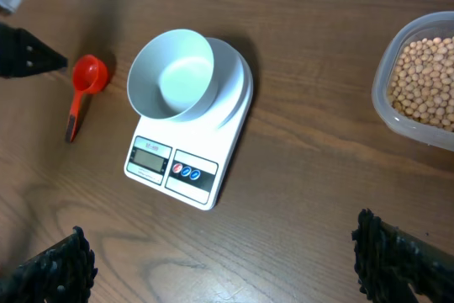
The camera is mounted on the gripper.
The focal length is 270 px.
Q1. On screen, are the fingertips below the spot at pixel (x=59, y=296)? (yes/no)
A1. no

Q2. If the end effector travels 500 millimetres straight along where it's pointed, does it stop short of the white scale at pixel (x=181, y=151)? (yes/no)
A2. no

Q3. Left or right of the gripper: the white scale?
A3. left

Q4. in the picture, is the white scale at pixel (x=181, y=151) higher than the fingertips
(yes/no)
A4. yes

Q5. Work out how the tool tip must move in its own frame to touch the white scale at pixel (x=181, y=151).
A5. left: 47 millimetres / down: 82 millimetres / forward: 262 millimetres

